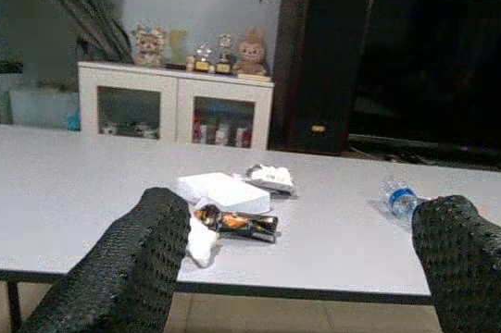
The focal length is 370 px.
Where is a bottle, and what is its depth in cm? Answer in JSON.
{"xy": [399, 197], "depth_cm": 70.5}
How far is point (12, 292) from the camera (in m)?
1.139
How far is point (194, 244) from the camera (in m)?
0.454
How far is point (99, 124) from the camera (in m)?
1.445
